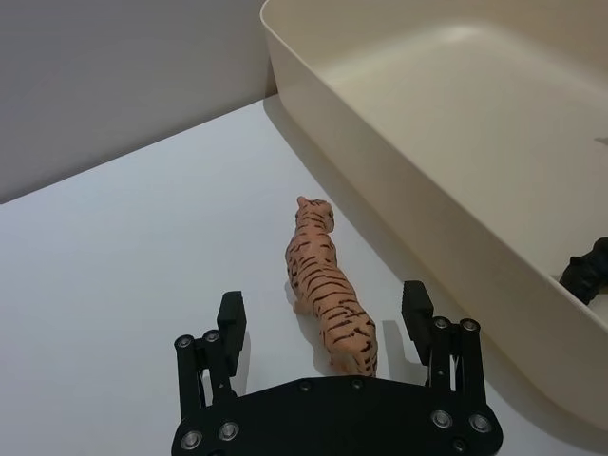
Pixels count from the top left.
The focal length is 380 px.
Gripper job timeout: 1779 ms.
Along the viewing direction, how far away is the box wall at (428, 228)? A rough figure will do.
19 centimetres

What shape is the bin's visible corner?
The bin's visible corner is rounded.

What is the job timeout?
1779 ms

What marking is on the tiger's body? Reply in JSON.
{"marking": "black stripes"}

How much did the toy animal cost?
The photo can't show what the toy animal cost.

